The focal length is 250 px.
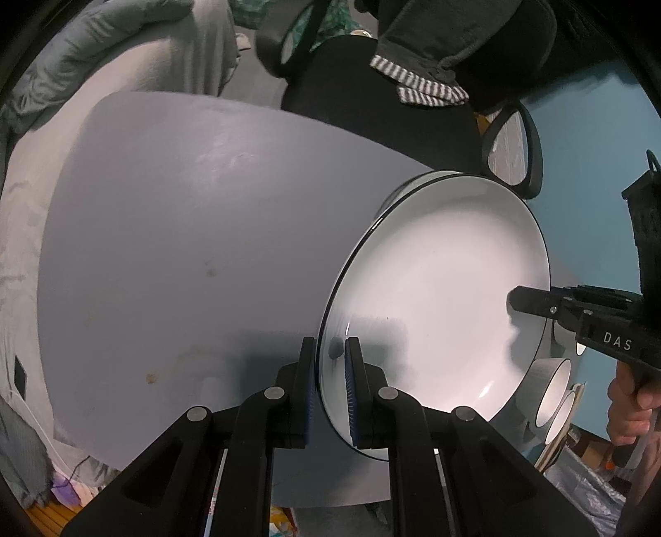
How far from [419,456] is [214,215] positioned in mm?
175

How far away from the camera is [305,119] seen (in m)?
0.171

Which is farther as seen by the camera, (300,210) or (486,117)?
(486,117)

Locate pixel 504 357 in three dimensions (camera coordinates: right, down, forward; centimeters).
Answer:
(13.2, 6.0, 15.2)

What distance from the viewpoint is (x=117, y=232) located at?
138mm

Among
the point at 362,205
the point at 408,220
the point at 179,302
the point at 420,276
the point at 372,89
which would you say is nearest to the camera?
the point at 408,220

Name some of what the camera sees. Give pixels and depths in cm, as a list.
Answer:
- grey table (186, 207): 15.3 cm

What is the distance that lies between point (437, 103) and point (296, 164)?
0.494m

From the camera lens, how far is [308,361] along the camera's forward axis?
0.324 ft

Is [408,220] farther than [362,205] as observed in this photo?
No

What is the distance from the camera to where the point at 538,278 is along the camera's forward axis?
0.135m

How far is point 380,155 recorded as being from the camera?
0.190 metres

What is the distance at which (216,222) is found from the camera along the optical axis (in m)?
0.160

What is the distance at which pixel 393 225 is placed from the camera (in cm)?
11.3

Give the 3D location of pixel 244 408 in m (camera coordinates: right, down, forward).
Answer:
(-0.026, 0.040, 0.067)

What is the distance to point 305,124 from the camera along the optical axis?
17.2cm

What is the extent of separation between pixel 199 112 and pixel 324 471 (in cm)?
33.8

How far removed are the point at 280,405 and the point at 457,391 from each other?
0.136 m
